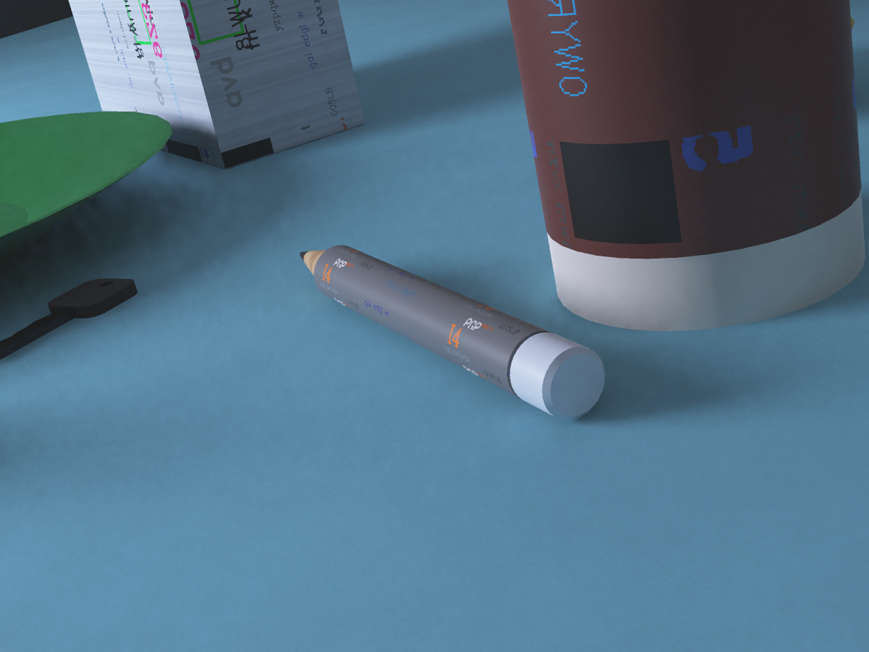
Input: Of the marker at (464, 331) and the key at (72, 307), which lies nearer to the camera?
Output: The marker.
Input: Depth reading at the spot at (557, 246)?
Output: Roughly 24.0 centimeters.
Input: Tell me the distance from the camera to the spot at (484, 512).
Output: 17.7 centimeters, roughly.
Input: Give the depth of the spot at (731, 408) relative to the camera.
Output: Close to 19.2 centimeters.
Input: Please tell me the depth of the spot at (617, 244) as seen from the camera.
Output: 22.3 centimeters or so.
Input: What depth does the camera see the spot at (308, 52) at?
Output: Looks like 44.3 centimeters.
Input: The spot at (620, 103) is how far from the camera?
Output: Roughly 21.0 centimeters.
